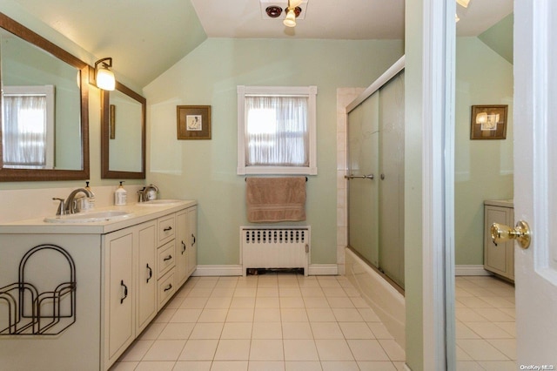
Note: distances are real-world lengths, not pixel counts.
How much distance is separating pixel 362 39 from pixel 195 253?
285 cm

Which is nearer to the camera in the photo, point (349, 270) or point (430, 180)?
point (430, 180)

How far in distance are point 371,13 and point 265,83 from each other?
115cm

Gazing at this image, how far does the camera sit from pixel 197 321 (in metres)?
1.82

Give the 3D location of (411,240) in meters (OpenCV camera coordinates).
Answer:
(0.62, 0.26, 1.22)

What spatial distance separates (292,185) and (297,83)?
3.53 feet

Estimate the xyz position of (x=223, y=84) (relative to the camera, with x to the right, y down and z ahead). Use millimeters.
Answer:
(-576, -1048, 2697)

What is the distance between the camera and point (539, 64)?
0.50 metres

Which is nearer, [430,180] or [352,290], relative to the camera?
[430,180]

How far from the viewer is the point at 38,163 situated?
4.79ft

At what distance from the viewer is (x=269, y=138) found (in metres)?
2.69

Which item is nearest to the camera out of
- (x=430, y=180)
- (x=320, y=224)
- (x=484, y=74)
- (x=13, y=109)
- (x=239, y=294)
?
(x=484, y=74)

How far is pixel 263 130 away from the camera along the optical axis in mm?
2691

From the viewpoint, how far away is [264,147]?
2691 millimetres

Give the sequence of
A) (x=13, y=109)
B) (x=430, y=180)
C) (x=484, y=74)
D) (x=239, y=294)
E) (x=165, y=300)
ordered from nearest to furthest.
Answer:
(x=484, y=74), (x=430, y=180), (x=13, y=109), (x=165, y=300), (x=239, y=294)

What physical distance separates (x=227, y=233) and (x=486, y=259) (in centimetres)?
223

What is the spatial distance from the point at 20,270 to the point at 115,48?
1.64 metres

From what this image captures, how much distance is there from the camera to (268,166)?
8.80 ft

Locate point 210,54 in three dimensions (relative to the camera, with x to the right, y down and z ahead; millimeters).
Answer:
(-713, -1366, 2697)

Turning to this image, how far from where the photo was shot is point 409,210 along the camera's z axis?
4.04ft

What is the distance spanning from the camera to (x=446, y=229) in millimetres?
1017

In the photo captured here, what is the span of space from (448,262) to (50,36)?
2415mm

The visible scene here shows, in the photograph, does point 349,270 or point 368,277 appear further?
point 349,270
